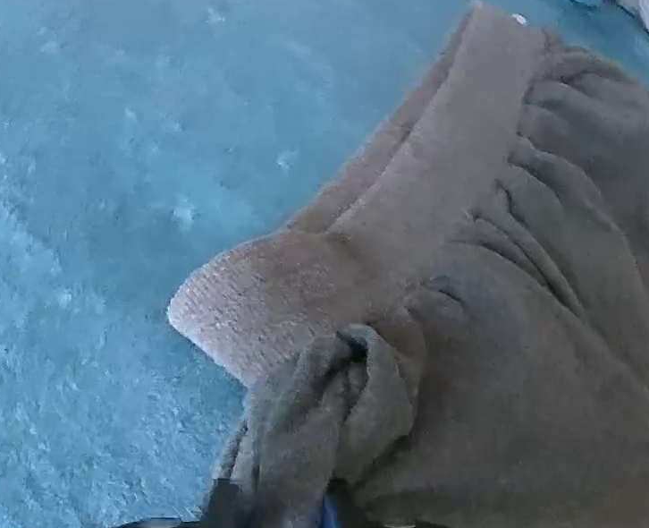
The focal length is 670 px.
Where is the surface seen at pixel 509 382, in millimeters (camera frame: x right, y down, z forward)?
(60, 37, 208)

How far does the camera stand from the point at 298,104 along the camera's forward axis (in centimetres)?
28.7

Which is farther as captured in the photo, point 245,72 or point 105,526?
point 245,72

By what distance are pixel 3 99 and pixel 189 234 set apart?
0.307 ft

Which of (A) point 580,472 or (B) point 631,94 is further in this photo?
(B) point 631,94

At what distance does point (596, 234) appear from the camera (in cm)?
26.9

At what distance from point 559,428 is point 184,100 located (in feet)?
0.623

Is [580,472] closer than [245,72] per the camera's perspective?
Yes

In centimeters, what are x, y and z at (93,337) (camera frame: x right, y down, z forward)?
(-7.2, 2.2, 19.9)

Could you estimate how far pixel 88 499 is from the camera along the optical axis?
0.565 ft

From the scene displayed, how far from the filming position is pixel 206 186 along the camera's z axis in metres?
0.245

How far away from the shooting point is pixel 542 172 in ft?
0.890

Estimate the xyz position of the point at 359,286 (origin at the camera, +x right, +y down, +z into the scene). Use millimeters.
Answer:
(11, 7, 203)

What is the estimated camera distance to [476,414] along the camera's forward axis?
20.0 cm

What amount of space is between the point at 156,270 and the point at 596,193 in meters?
0.189

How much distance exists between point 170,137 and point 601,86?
22.4 cm

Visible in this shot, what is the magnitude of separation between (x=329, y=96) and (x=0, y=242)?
0.160 m

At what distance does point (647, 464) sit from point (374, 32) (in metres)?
0.246

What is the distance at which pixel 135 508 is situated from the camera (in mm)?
176

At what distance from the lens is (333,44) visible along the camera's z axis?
319 millimetres

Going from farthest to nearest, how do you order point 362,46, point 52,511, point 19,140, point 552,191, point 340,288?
point 362,46
point 552,191
point 19,140
point 340,288
point 52,511

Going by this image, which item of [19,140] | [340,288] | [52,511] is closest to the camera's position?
[52,511]

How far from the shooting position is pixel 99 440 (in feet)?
0.598
